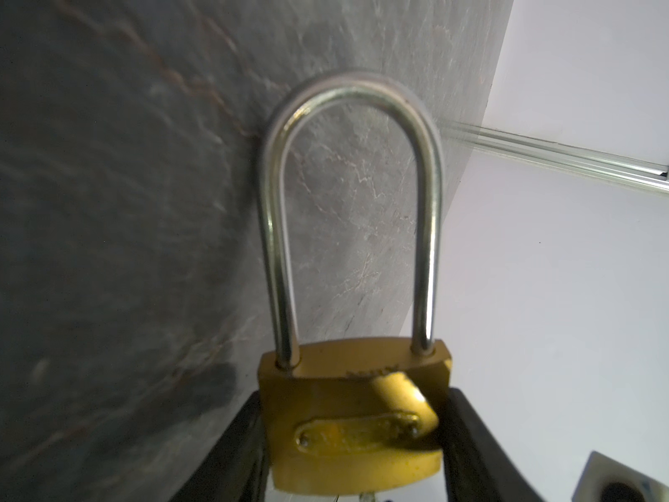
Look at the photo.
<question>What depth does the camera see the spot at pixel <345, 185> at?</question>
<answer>11.3 cm</answer>
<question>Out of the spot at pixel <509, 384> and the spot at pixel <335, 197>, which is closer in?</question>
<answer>the spot at pixel <335, 197></answer>
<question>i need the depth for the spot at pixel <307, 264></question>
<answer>10.8 cm</answer>
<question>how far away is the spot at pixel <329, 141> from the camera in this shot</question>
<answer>9.2 cm</answer>
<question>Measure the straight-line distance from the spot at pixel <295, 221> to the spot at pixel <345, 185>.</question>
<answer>3.2 cm</answer>
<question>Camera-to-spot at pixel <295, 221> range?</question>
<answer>9.1 cm</answer>
